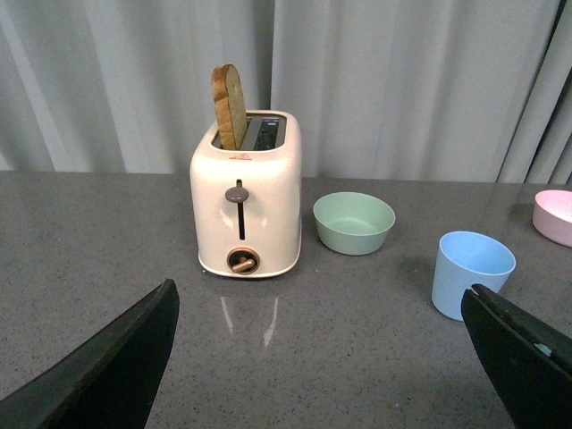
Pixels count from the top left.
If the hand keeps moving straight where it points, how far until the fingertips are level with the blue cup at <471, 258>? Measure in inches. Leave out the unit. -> 10.6
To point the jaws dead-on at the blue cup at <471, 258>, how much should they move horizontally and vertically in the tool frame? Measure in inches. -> right: 8.5, down: 7.3
